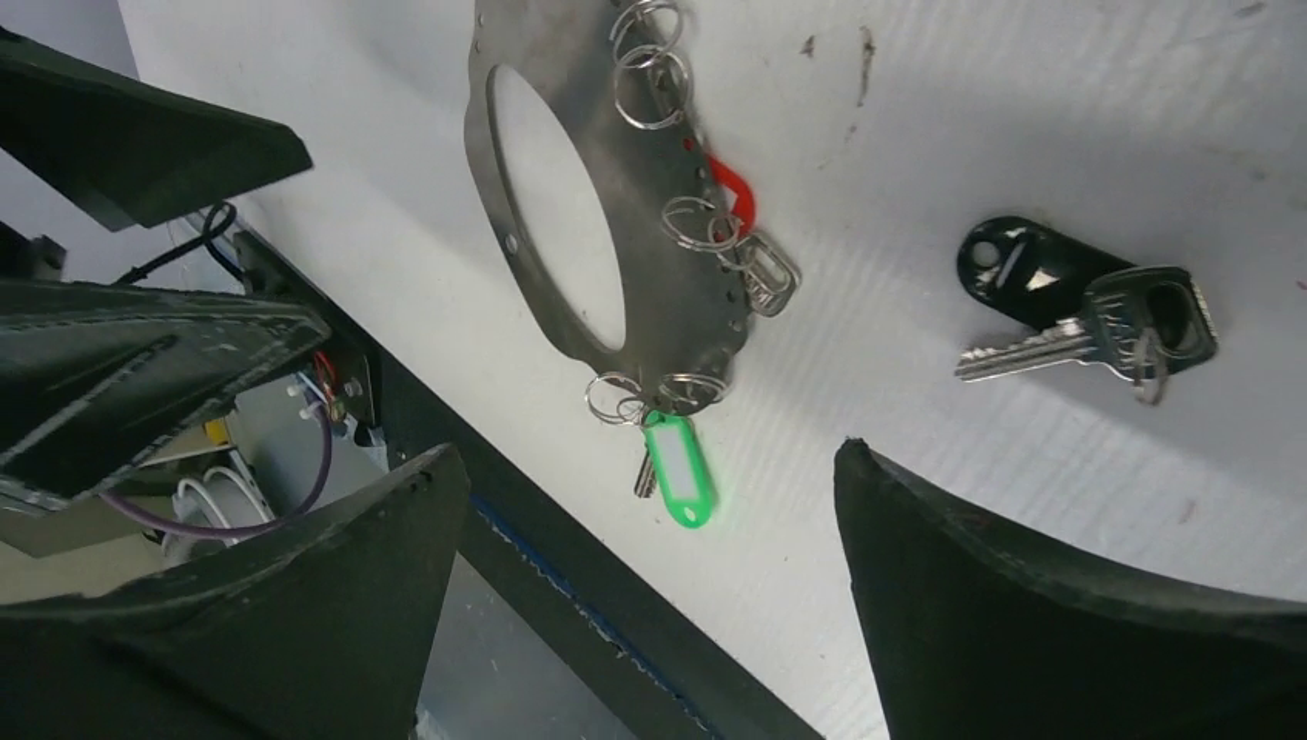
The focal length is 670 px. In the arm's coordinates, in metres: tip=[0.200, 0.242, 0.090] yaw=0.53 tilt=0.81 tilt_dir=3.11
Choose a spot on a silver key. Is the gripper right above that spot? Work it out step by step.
Silver key: at (1141, 330)
Where the gripper would land: (823, 344)
Error right in the picture ≈ 0.074 m
Error up in the picture ≈ 0.028 m
Picture right, in the arm's axes = (cos(yaw), sin(yaw)) = (cos(0.53), sin(0.53)) = (0.863, 0.506)
Picture up, in the arm's axes = (-sin(yaw), cos(yaw)) = (-0.506, 0.863)
Move = error right * picture right + error up * picture up = 0.074 * (0.863, 0.506) + 0.028 * (-0.506, 0.863) = (0.050, 0.062) m
Goal = tip + move = (0.200, 0.242) + (0.050, 0.062) = (0.250, 0.304) m
Distance to move = sqrt(0.050^2 + 0.062^2) = 0.080 m
Lined up (within 0.02 m)? 0.080 >= 0.02, so no
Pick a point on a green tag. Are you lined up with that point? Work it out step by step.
Green tag: at (669, 432)
Where the gripper would land: (823, 344)
Error right in the picture ≈ -0.057 m
Error up in the picture ≈ -0.054 m
Picture right, in the arm's axes = (cos(yaw), sin(yaw)) = (cos(0.53), sin(0.53)) = (0.863, 0.506)
Picture up, in the arm's axes = (-sin(yaw), cos(yaw)) = (-0.506, 0.863)
Move = error right * picture right + error up * picture up = -0.057 * (0.863, 0.506) + (-0.054) * (-0.506, 0.863) = (-0.022, -0.075) m
Goal = tip + move = (0.200, 0.242) + (-0.022, -0.075) = (0.178, 0.167) m
Distance to move = sqrt((-0.022)^2 + (-0.075)^2) = 0.078 m
Lined up (within 0.02 m)? 0.078 >= 0.02, so no
